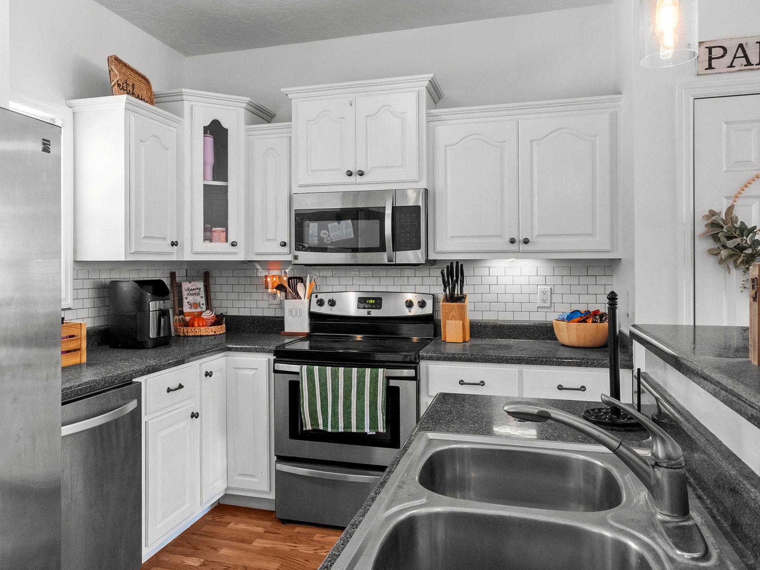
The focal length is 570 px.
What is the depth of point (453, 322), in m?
3.156
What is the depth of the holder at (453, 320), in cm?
322.6
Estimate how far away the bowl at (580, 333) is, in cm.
296.4
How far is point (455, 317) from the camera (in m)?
3.156
